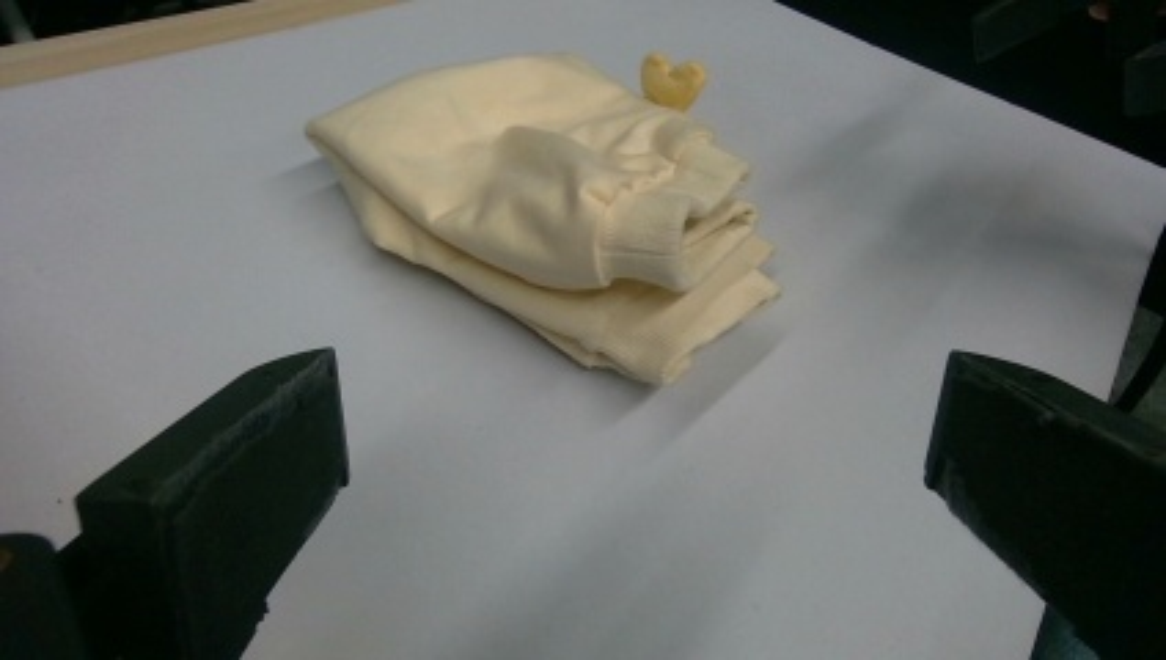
Prompt: Could you tell me the width of the cloth @ (545, 185)? Answer in a sentence.
Response: The real width of the cloth @ (545, 185) is roughly 20.3 centimetres.

